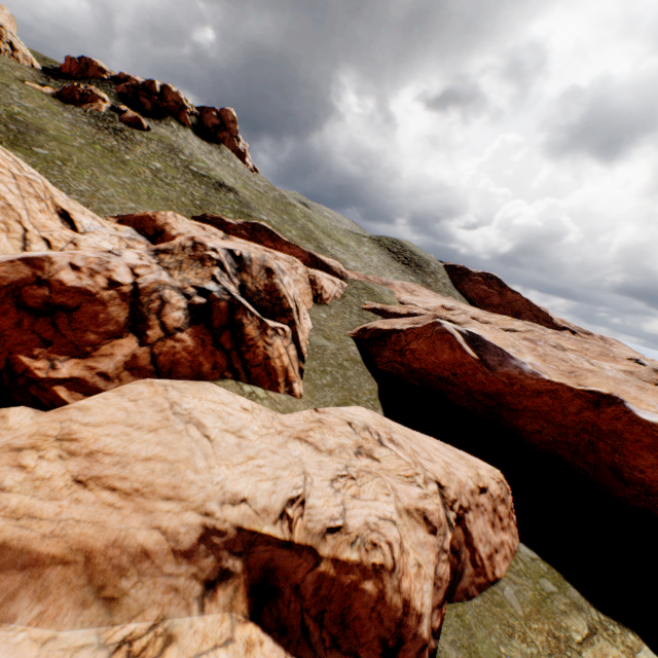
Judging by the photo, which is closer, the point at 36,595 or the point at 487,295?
the point at 36,595

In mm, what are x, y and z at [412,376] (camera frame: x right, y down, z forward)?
(6479, 3696, 25438)

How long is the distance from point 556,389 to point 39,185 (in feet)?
105

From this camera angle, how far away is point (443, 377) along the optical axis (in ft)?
79.8

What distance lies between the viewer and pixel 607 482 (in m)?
22.4

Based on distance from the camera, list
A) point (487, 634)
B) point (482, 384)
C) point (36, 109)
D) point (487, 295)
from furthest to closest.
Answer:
point (487, 295), point (36, 109), point (482, 384), point (487, 634)

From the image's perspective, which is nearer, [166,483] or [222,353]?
[166,483]

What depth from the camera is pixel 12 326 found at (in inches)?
437

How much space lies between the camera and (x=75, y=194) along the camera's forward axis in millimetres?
25750

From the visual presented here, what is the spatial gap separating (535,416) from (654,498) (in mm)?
8306

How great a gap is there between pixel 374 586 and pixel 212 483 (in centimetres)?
511

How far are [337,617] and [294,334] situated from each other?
13.5m

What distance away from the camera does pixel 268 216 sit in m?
47.6

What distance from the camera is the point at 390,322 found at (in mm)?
27719

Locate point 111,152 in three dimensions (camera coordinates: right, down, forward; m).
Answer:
(-25.38, -20.58, 38.41)

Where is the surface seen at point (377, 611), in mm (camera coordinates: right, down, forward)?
(1220, 7050, 8219)

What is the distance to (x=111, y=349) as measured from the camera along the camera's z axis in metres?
12.4

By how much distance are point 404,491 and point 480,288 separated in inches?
2433

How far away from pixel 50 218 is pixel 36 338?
1016 cm

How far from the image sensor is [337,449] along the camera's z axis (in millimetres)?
12727

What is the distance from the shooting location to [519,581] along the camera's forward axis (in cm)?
1447

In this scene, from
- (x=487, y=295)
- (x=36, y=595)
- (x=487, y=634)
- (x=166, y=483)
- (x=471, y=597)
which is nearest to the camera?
(x=36, y=595)

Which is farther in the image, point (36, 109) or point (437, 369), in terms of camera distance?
point (36, 109)
